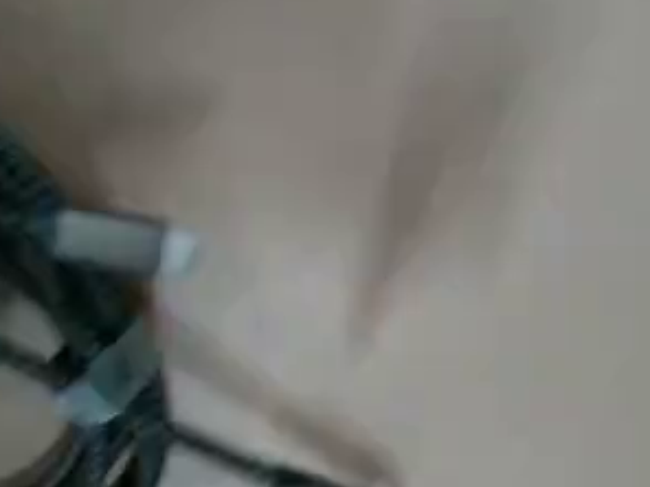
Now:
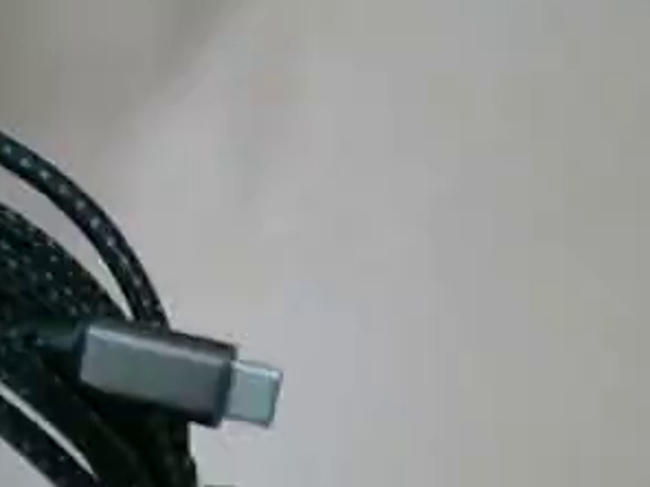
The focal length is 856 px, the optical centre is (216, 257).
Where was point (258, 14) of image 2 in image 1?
[236, 182]
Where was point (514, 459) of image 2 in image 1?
out of view
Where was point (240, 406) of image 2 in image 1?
moved
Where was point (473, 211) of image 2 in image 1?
out of view
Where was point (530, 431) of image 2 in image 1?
out of view
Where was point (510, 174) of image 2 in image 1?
out of view
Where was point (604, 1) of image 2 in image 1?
out of view
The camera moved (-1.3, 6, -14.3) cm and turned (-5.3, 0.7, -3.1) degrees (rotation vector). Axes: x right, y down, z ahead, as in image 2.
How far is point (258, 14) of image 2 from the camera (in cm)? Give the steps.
In image 1: (236, 182)
Lens distortion: small
With the camera's turn undone = (236, 182) rotated by (5.3, -0.7, 3.1) degrees = (232, 102)
Disparity in y = 102 - 14 = 88 px
Pixels from centre = 102 - 257 = -155 px
Depth = (focal length * move down - pixels from centre * move ahead) / disparity = (856 * 6 - (-155) * (-14.3)) / 88 = (5136 - 2216.5) / 88 = 2919.5 / 88 = 33.2 cm
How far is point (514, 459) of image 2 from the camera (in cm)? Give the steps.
In image 1: out of view, so can't triangulate
Estimated depth: about 39.2 cm
